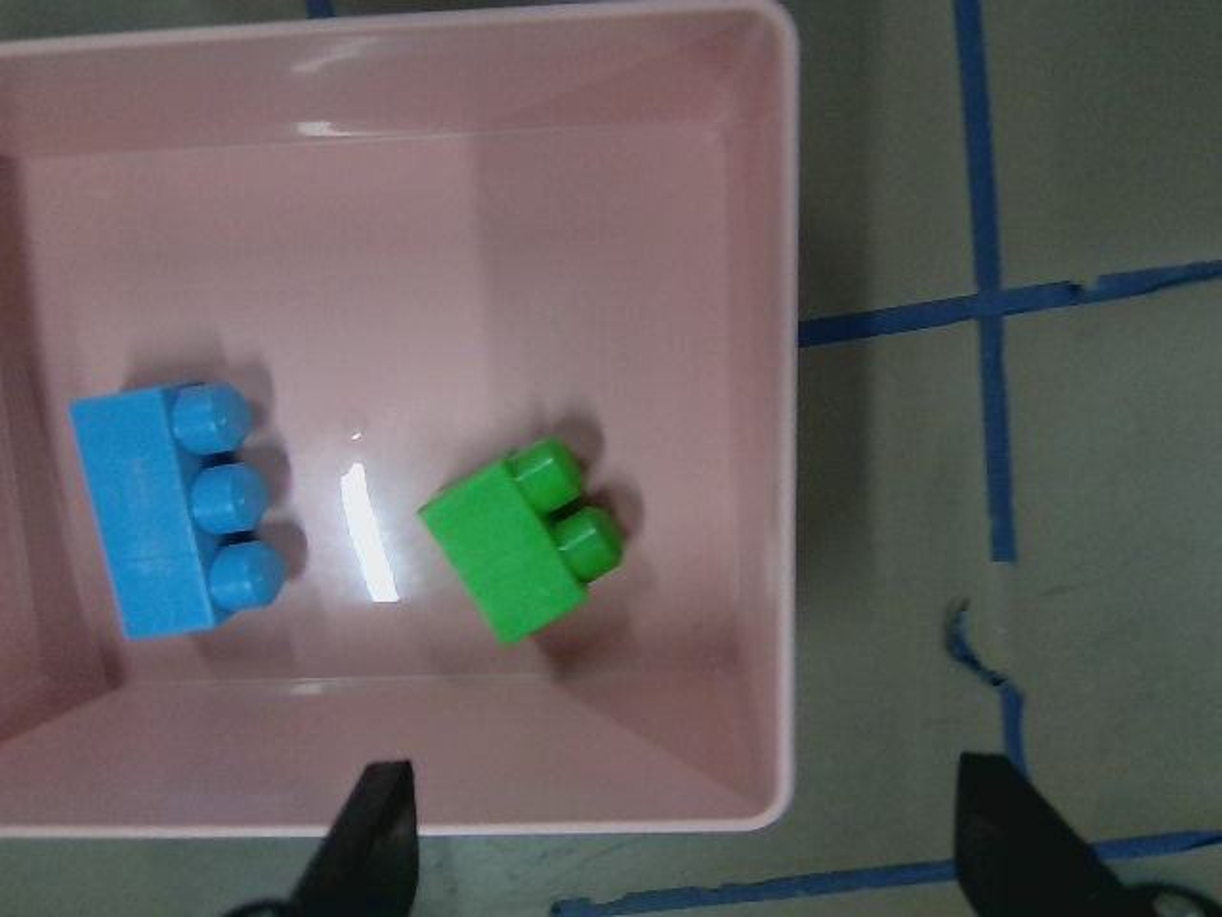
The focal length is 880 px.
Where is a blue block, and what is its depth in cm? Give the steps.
Pixel: (180, 507)
Edges: (154, 388), (207, 627)
Apparent span = √((207 - 154)² + (627 - 388)²) = 245 px
Physical span ≈ 9.2 cm
Distance from the camera = focal length · physical span / apparent span = 880 · 9.2 / 245 = 33.0 cm
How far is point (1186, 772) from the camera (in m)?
0.371
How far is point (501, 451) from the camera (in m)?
0.356
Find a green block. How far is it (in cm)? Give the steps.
Pixel: (524, 564)
Edges: (486, 469), (572, 609)
Apparent span = √((572 - 486)² + (609 - 469)²) = 164 px
Physical span ≈ 6.2 cm
Distance from the camera = focal length · physical span / apparent span = 880 · 6.2 / 164 = 33.3 cm
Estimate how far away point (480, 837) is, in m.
0.388
